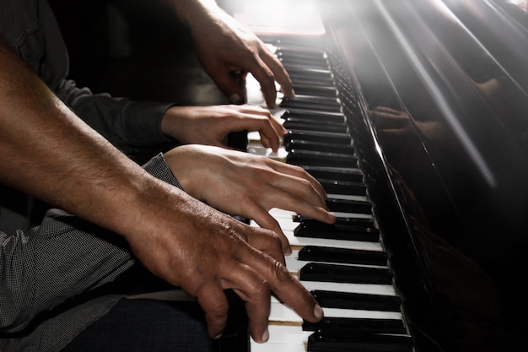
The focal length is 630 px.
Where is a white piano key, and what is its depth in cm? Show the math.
Pixel: (342, 313)
Opposite edges: (271, 313), (401, 315)
Apparent span = sqrt((401 - 271)**2 + (315 - 313)**2) = 130 px
Physical span ~ 12.8 cm
Distance from the camera = focal length * physical span / apparent span = 630 * 12.8 / 130 = 62.0 cm
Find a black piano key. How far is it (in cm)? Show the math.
Pixel: (356, 325)
Opposite edges: (303, 324), (404, 326)
Apparent span = sqrt((404 - 303)**2 + (326 - 324)**2) = 101 px
Physical span ~ 9.8 cm
Distance from the camera = focal length * physical span / apparent span = 630 * 9.8 / 101 = 61.1 cm
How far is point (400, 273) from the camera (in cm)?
65.6
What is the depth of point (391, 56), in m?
0.79
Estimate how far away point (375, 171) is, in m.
0.74
